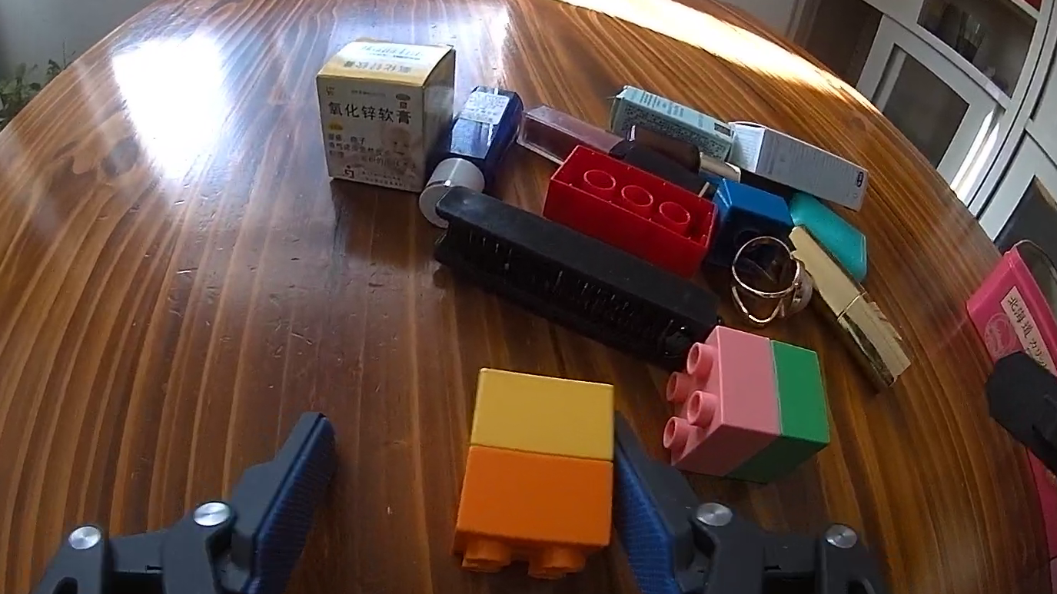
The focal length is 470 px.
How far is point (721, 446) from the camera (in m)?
0.106
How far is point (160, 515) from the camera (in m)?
0.103
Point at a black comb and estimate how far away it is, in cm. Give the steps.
Pixel: (583, 284)
Endpoints: (552, 320), (589, 237)
Size in the image = sqrt((589 - 552)^2 + (320 - 237)^2) = 91 px
Actual size: about 2.9 cm
Depth = focal length * actual size / size in the image = 470 * 2.9 / 91 = 15.0 cm
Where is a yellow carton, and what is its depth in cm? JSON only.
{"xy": [387, 97], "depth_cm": 16.1}
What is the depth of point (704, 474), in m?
0.120
